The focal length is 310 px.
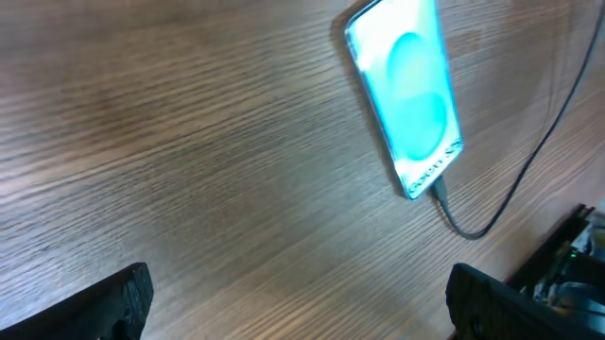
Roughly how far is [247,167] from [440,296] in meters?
0.283

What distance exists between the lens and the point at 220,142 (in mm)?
148

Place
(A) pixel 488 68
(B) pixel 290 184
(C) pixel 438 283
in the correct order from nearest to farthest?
(B) pixel 290 184
(A) pixel 488 68
(C) pixel 438 283

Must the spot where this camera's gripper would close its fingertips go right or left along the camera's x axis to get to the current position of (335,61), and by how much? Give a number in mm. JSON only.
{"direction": "right", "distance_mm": 19}

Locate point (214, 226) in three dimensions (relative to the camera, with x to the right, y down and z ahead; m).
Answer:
(-0.046, 0.029, 0.158)

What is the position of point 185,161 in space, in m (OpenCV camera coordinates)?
(-0.054, -0.004, 0.141)

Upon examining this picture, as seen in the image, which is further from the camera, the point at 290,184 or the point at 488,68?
the point at 488,68

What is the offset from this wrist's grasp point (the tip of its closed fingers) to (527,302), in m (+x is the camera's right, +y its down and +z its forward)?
(0.050, -0.005, -0.029)

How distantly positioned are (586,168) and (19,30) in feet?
2.269

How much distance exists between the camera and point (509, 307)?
69mm

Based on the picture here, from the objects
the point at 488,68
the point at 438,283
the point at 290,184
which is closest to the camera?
the point at 290,184

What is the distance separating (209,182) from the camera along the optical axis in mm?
151

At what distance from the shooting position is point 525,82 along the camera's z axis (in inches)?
11.87

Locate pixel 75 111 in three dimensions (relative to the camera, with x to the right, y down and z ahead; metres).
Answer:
(-0.086, -0.022, 0.114)

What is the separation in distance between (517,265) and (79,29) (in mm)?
554

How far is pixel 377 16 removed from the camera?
0.168m

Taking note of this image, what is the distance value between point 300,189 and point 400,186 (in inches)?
3.64

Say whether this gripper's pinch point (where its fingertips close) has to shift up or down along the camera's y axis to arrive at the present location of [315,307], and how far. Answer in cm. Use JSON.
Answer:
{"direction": "down", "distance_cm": 6.5}

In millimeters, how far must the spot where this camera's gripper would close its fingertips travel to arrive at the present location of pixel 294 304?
126

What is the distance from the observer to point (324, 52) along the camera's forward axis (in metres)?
0.166

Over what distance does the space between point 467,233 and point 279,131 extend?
26.1cm

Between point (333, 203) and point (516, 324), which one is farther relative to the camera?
point (333, 203)

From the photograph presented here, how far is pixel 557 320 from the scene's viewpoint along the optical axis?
0.197ft

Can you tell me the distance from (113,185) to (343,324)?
0.660ft

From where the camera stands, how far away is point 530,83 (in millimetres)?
309

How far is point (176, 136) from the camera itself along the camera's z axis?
0.136 meters

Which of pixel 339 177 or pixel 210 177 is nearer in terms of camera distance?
pixel 210 177
